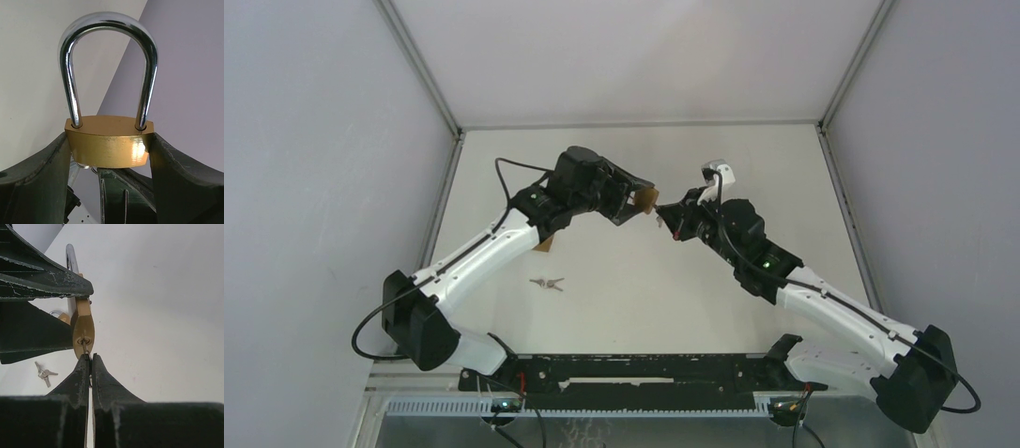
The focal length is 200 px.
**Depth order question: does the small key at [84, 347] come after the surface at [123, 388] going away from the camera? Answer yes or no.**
yes

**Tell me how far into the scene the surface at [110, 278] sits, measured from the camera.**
Roughly 0.539m from the viewpoint.

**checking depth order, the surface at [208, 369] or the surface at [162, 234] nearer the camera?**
The surface at [208, 369], by the look of it.

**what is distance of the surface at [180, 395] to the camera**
That's 0.351m.

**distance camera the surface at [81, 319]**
The camera is 0.136m from the surface at [81, 319].

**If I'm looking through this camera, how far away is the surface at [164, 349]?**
The depth is 0.398m.

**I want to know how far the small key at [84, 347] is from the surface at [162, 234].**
I'd say 0.501m.

